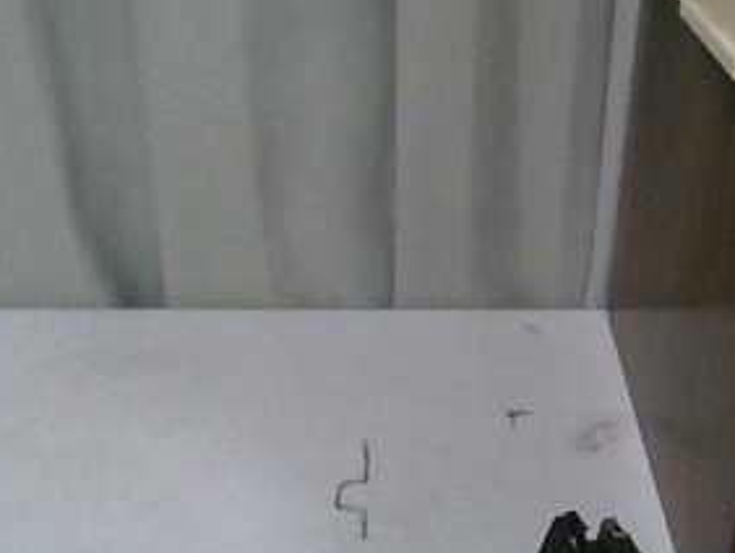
I need to know which is nearer the camera, the surface at (259,251) or the surface at (514,426). the surface at (514,426)
Tell me the distance between the camera and the surface at (394,301). In centimetres, please. approximately 65.3 cm
Need depth of the surface at (209,61) from the camera. In centimetres, please. approximately 57.3 cm
How far away does the surface at (40,309) sit from the point where this was shot? In centimetres, please. approximately 66.4 cm
From where this photo was taken, how far away is the surface at (264,14)? In centimetres, please. approximately 56.3 cm
The surface at (561,277) — depth? In centimetres, please. approximately 64.0 cm
Judging from the image, how far is the surface at (514,426) from the surface at (561,277)? In centimetres, please. approximately 12.9 cm
